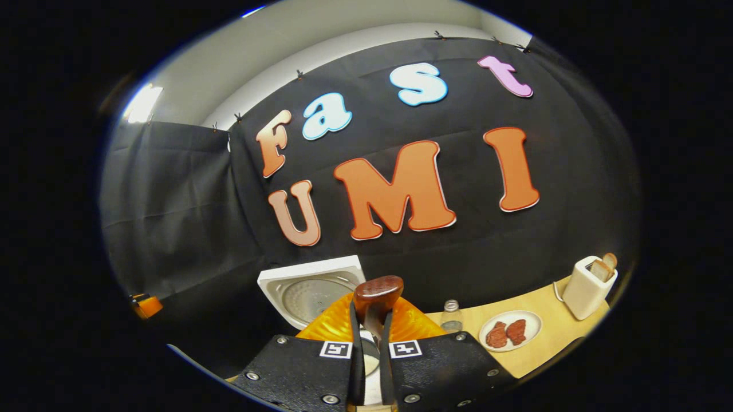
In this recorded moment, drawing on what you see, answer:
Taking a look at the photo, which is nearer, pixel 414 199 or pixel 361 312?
pixel 361 312

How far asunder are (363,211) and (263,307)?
68.4 cm

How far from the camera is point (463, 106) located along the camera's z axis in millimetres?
458

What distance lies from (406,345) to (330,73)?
0.97 meters

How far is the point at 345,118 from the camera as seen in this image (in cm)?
61.8

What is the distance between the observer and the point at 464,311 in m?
0.52

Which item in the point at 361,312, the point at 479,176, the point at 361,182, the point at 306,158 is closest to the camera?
the point at 361,312

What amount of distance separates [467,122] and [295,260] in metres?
0.98

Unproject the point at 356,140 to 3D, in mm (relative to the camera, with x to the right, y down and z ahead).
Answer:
(-40, -285, 619)

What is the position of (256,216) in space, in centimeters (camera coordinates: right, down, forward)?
(-57.5, 3.7, 82.4)

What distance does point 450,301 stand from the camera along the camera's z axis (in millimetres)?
361

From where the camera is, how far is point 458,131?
48.2cm

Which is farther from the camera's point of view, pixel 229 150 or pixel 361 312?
pixel 229 150

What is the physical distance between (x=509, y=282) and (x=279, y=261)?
1039mm

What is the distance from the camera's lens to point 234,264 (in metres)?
0.61

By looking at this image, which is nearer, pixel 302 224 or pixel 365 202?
pixel 365 202

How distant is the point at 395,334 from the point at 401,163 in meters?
0.56

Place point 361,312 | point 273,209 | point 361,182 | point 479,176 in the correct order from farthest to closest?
point 273,209 → point 361,182 → point 479,176 → point 361,312

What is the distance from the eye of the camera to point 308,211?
74.7 centimetres

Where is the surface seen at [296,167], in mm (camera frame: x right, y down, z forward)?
(-307, -209, 739)

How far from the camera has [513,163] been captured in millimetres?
423

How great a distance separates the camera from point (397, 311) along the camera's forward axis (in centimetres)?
10.1

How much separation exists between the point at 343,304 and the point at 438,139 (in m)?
0.57
